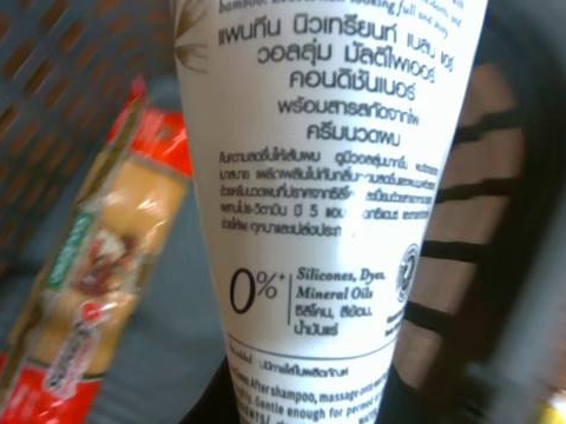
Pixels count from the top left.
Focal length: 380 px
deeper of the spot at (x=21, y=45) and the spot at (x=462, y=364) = the spot at (x=21, y=45)
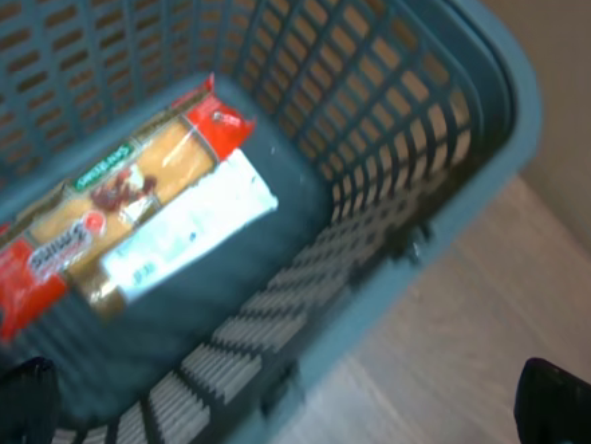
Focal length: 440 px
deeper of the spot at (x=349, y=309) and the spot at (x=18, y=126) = the spot at (x=18, y=126)
